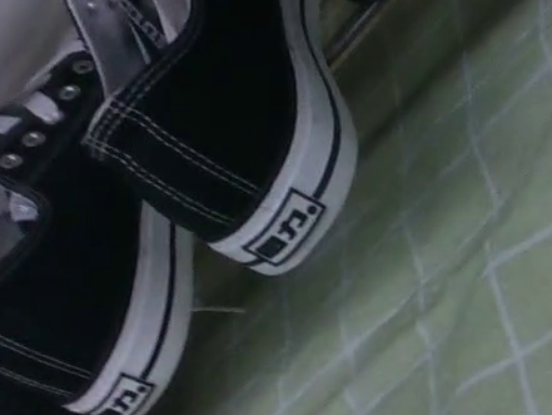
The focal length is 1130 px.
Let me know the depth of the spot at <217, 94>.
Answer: 39.3 cm
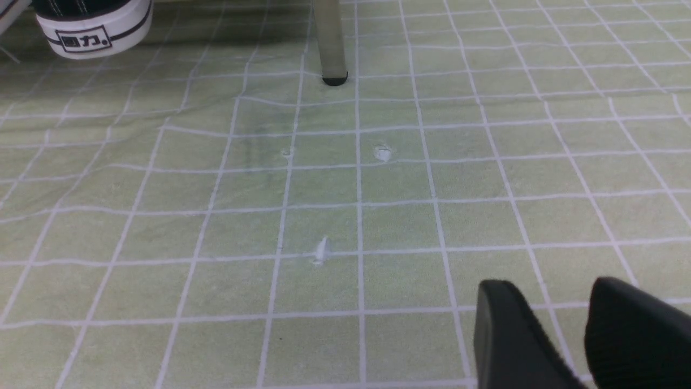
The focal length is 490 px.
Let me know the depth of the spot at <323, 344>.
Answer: 23.9 cm
